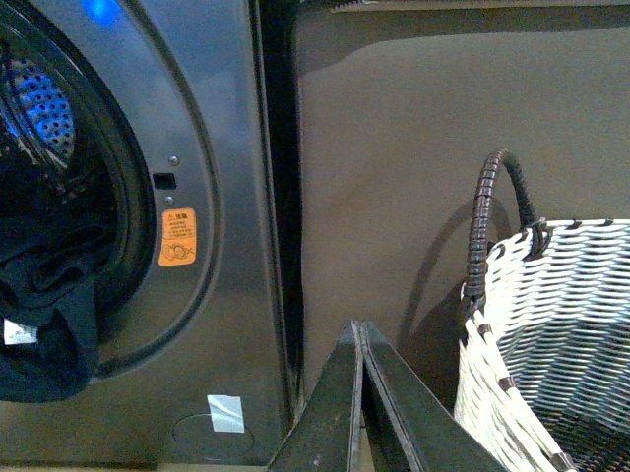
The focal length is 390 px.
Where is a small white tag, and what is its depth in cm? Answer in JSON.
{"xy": [226, 408], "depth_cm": 49.9}
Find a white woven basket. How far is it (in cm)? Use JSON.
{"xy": [545, 310], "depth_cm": 41.4}
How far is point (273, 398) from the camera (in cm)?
48.5
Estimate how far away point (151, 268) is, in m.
0.395
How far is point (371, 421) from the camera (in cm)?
8.5
